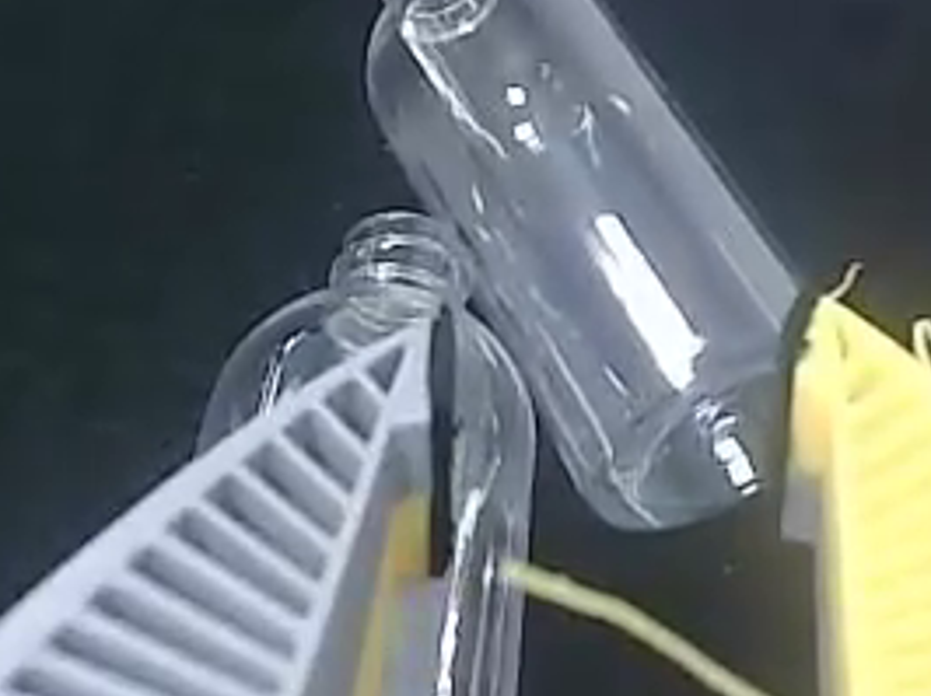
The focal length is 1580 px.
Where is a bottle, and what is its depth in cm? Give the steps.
Pixel: (642, 295)
Opposite edges: (478, 262), (693, 144)
Apparent span = sqrt((693 - 478)**2 + (262 - 144)**2) = 245 px
Physical span ~ 3.5 cm
Distance = focal length * physical span / apparent span = 1580 * 3.5 / 245 = 22.6 cm
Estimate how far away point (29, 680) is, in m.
0.082
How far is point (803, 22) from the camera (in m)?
0.315
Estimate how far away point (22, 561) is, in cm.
21.1
